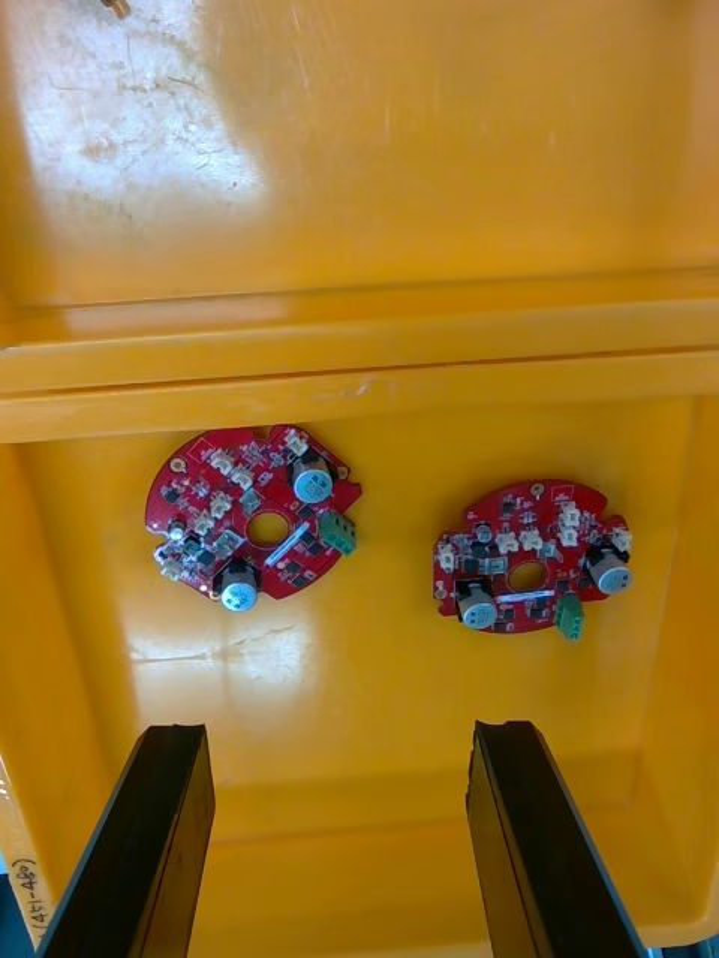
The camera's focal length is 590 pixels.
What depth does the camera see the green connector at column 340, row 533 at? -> about 26.2 centimeters
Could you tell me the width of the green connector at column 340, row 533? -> about 1.9 centimeters
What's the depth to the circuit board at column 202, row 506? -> about 25.7 centimeters
